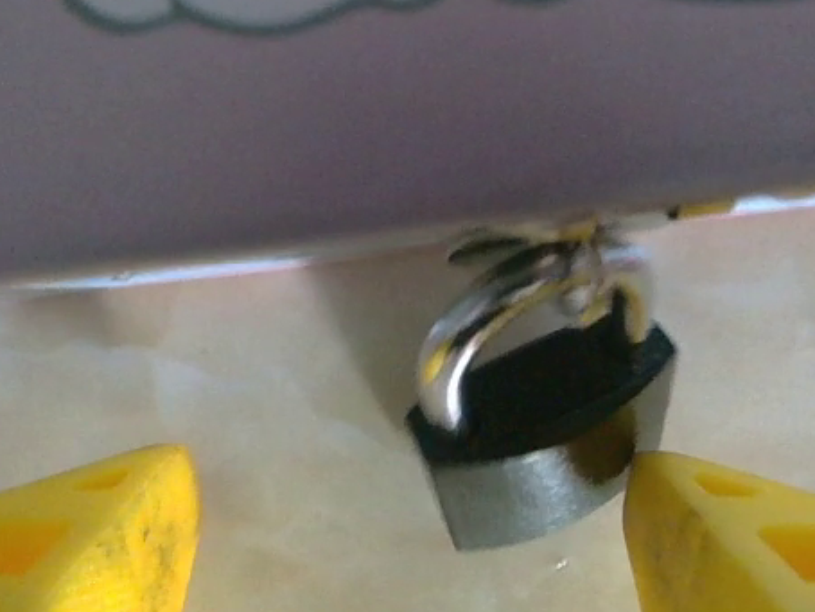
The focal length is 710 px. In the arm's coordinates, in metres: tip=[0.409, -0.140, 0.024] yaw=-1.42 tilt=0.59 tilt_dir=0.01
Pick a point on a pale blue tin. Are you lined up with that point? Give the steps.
Pale blue tin: at (385, 60)
Going straight down, the gripper lands at: (412, 484)
Gap right in the picture ≈ -0.008 m
Gap up in the picture ≈ 0.034 m
Picture right, in the arm's axes = (cos(yaw), sin(yaw)) = (cos(-1.42), sin(-1.42)) = (0.150, -0.989)
Picture up, in the arm's axes = (-sin(yaw), cos(yaw)) = (0.989, 0.150)
Move = gap right · picture right + gap up · picture up = -0.008 · (0.150, -0.989) + 0.034 · (0.989, 0.150) = (0.032, 0.013) m
Goal = tip + move = (0.409, -0.140) + (0.032, 0.013) = (0.441, -0.127) m
Distance to move = √(0.032² + 0.013²) = 0.035 m
Lined up (within 0.02 m)? 0.035 ≥ 0.02, so no
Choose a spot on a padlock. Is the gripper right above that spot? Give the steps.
Padlock: at (553, 438)
Going straight down, the gripper lands at: (412, 484)
Gap right in the picture ≈ 0.014 m
Gap up in the picture ≈ 0.009 m
Picture right, in the arm's axes = (cos(yaw), sin(yaw)) = (cos(-1.42), sin(-1.42)) = (0.150, -0.989)
Picture up, in the arm's axes = (-sin(yaw), cos(yaw)) = (0.989, 0.150)
Move = gap right · picture right + gap up · picture up = 0.014 · (0.150, -0.989) + 0.009 · (0.989, 0.150) = (0.011, -0.012) m
Goal = tip + move = (0.409, -0.140) + (0.011, -0.012) = (0.420, -0.152) m
Distance to move = √(0.011² + (-0.012)²) = 0.016 m
Lined up (within 0.02 m)? 0.016 < 0.02, so yes
